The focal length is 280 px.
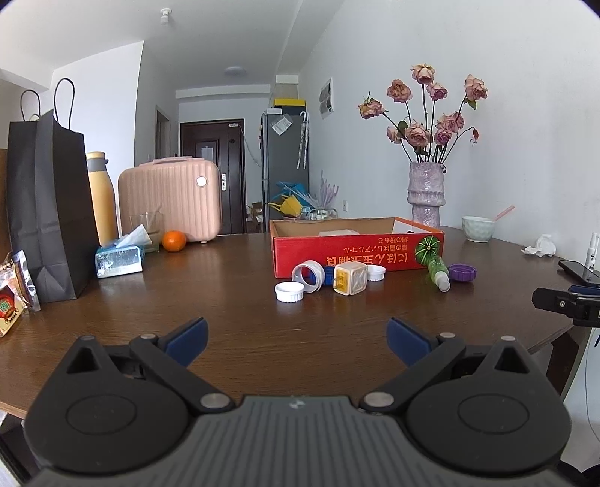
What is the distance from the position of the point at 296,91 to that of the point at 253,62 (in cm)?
78.6

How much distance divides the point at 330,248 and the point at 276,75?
4093 millimetres

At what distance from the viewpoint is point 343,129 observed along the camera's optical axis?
2.19 metres

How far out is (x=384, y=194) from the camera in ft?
5.37

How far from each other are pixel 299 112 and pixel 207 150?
221.4 cm

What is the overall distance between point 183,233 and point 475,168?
1.03m

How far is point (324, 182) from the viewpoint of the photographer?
2.86m

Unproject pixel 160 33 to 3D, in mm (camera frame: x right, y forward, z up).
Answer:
(-1516, 2103, 2386)

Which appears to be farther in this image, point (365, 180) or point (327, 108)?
point (327, 108)

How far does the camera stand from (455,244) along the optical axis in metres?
0.70

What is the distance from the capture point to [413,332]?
109 millimetres

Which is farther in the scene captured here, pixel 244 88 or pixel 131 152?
pixel 244 88

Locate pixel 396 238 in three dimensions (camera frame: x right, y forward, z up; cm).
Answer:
(17.5, 48.3, 2.1)

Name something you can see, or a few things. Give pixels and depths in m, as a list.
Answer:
- wooden table (233, 285): 0.452 m
- red cardboard box (356, 251): 0.481 m

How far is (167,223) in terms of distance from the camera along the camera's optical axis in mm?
730

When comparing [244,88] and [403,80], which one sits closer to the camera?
[403,80]

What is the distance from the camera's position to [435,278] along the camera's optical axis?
1.325ft

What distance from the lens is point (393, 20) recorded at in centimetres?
113.6
